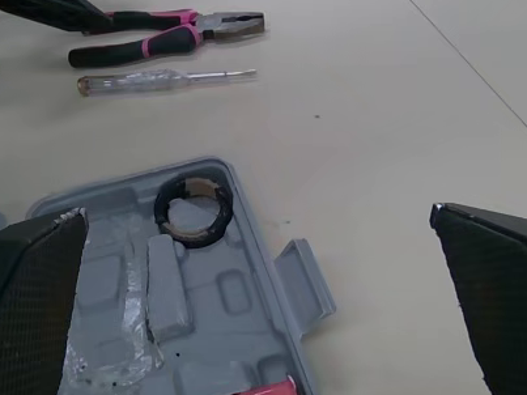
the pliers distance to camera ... 419mm
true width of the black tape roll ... 44mm
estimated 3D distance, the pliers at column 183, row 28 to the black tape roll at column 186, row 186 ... 168mm
